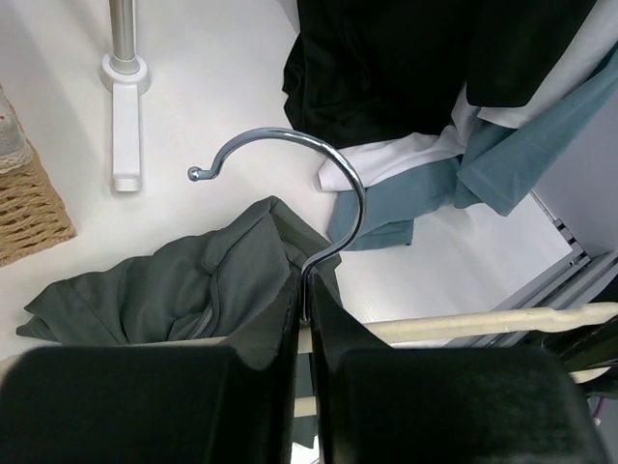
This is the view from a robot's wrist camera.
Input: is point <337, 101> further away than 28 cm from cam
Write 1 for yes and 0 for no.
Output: 1
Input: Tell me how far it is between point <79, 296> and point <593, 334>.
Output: It comes to 40.2 cm.
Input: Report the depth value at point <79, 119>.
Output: It's 46.2 cm away.
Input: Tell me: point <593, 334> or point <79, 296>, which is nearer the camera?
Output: Point <593, 334> is in front.
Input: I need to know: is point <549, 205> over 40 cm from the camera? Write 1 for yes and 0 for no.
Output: 1
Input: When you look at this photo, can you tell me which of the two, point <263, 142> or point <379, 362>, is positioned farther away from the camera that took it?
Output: It would be point <263, 142>.
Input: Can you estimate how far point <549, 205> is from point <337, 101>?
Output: 45.3 cm or so.
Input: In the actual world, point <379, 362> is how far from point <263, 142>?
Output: Somewhere around 52.1 cm.
